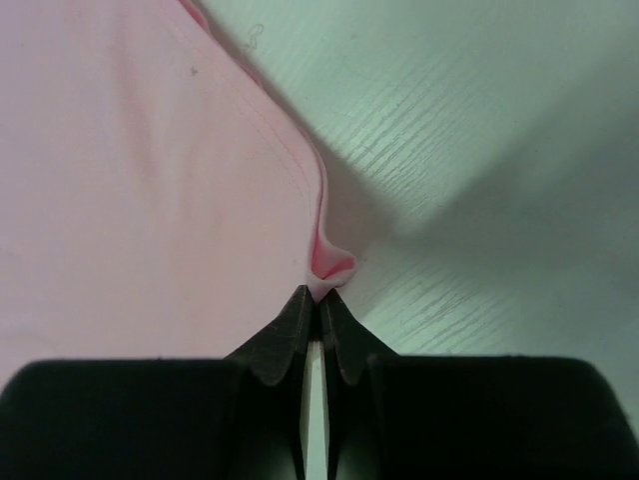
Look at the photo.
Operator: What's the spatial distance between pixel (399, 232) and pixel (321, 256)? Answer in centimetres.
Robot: Straight line: 3.4 centimetres.
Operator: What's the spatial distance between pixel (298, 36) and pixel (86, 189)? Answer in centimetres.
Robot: Straight line: 15.9 centimetres.
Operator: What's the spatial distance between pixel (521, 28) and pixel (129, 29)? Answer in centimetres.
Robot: Straight line: 17.3 centimetres.
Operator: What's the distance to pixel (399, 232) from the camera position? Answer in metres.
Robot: Maybe 0.163 metres.
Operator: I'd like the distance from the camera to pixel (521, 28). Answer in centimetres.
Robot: 12.8 centimetres or so.
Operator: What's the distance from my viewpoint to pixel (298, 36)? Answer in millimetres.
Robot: 158 millimetres.
